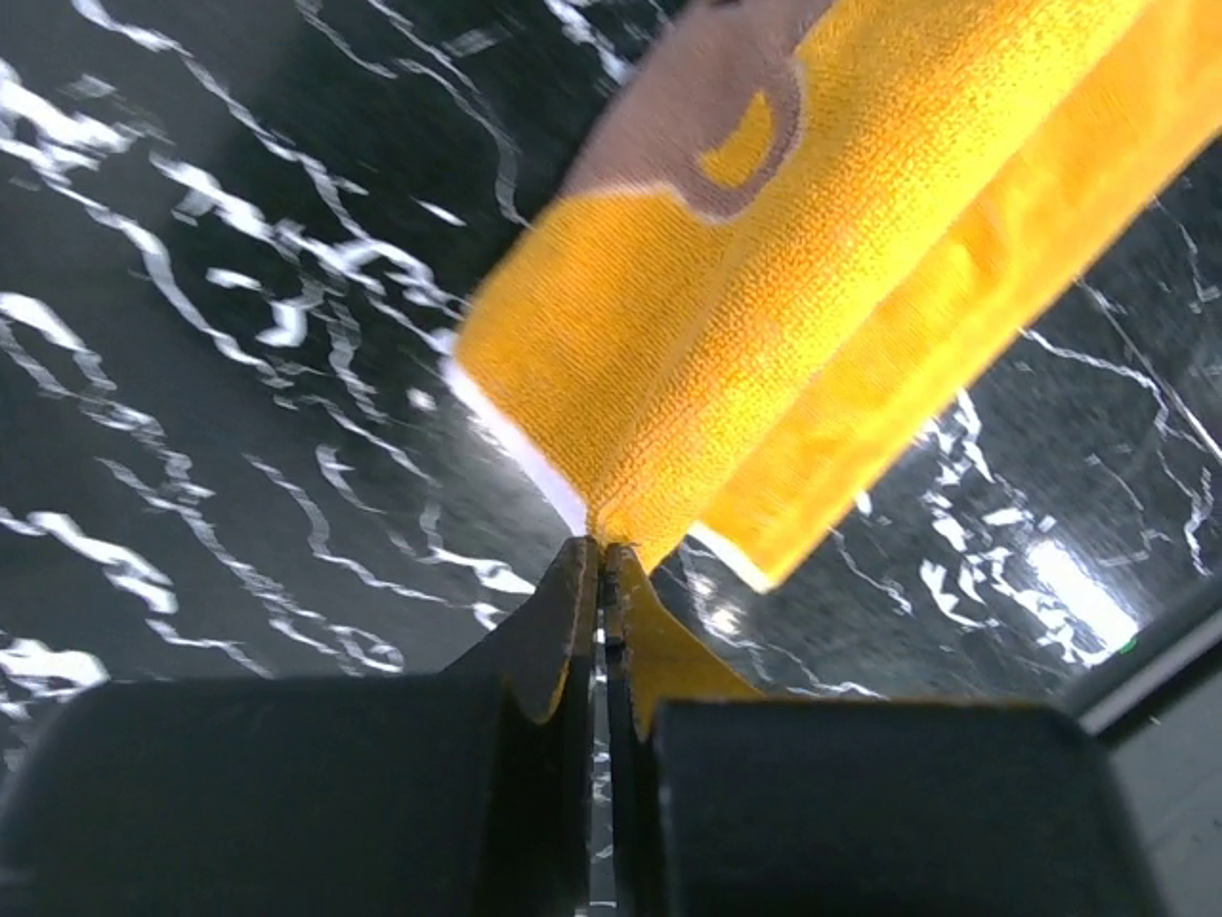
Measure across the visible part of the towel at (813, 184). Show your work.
Actual size: about 14.4 cm
Opposite edges: (660, 37), (993, 359)
Apparent size = sqrt((993 - 660)^2 + (359 - 37)^2) = 463 px
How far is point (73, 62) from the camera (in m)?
0.211
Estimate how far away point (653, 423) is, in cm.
14.9
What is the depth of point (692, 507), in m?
0.150
